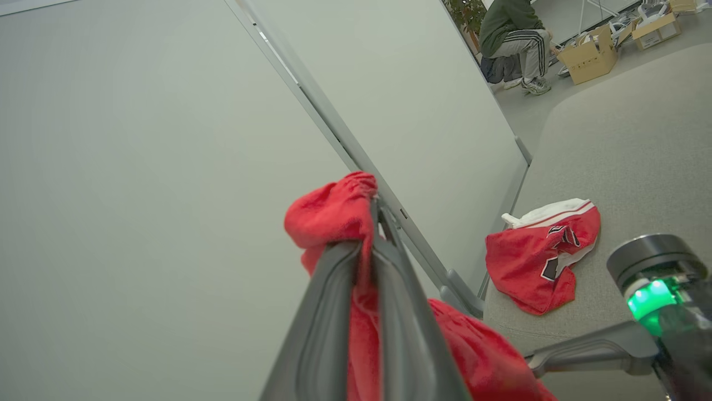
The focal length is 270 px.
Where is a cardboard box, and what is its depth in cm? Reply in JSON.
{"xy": [589, 56], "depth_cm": 194.8}
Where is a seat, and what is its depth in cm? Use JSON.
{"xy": [628, 138], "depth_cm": 61.7}
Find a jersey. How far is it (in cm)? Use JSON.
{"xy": [539, 261], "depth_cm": 44.8}
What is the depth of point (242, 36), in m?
0.574
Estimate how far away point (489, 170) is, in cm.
106.3
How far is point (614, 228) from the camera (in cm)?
46.6
